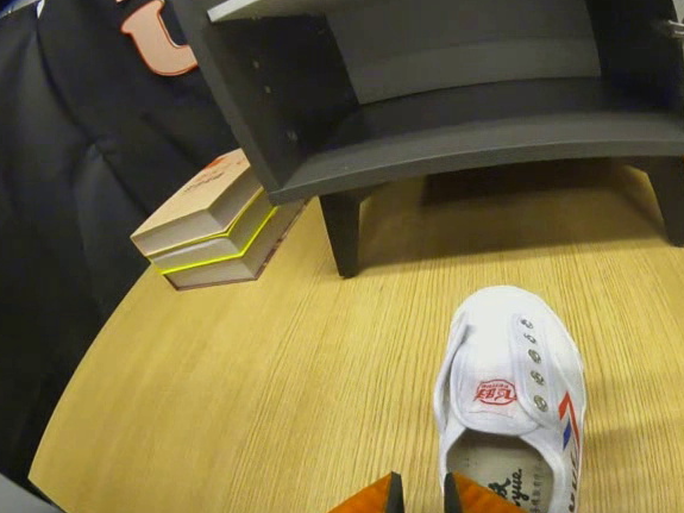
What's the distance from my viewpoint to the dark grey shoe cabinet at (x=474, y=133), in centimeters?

Approximately 29.3 cm.

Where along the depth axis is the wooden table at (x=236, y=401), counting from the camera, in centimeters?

31.4 cm from the camera.

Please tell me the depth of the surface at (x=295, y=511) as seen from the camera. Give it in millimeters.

Approximately 204 mm.

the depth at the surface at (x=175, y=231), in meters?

The camera is 0.474 m from the surface at (x=175, y=231).

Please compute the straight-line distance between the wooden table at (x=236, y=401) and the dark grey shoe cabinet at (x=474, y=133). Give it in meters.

I get 0.328 m.

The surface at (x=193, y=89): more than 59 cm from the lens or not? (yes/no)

yes

